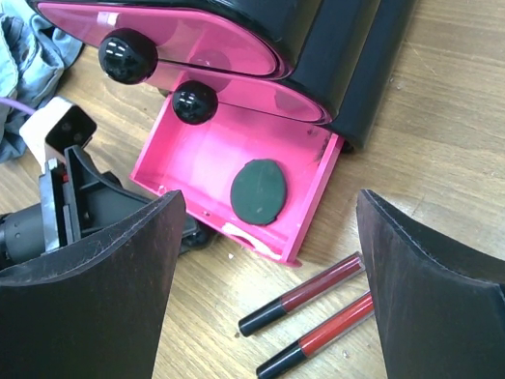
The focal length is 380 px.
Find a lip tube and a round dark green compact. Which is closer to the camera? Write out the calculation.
Lip tube: pixel (306, 292), depth: about 26.4 cm
Round dark green compact: pixel (259, 186), depth: about 30.0 cm
Comparison: 26.4 < 30.0
Closer: lip tube
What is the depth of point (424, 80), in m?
0.290
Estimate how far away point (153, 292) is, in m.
0.114
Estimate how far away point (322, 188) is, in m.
0.269
